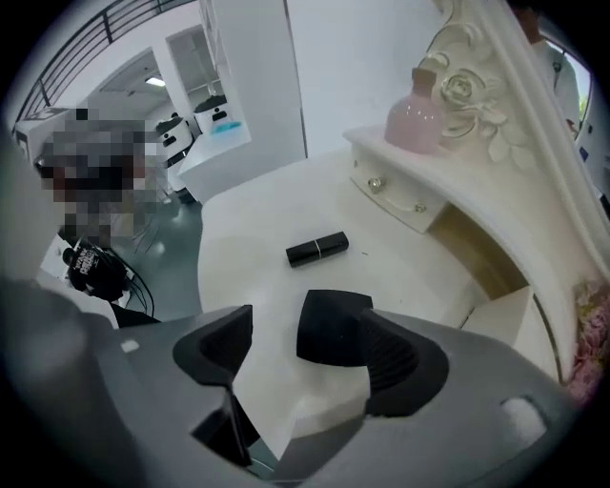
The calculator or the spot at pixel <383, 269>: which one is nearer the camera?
This image doesn't seem to have a calculator in it.

Point to a black square compact, then give the depth in centimetres.
<330, 333>, 11.1 centimeters

Give the pixel coordinates of the black lipstick.
<316, 250>

